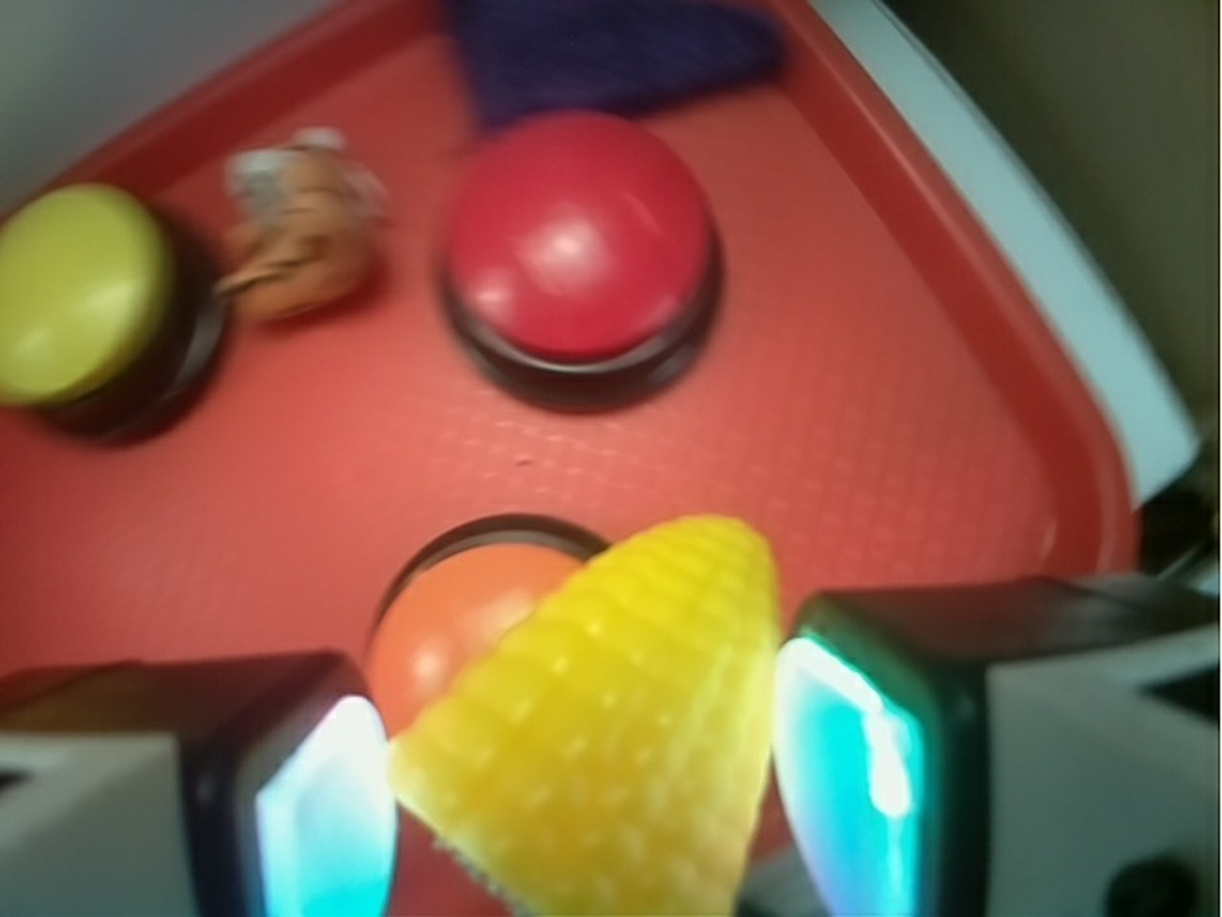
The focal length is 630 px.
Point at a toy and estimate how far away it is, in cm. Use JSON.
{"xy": [302, 247], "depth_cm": 18.2}
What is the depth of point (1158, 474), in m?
0.192
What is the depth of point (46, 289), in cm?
17.8
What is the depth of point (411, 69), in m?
0.221
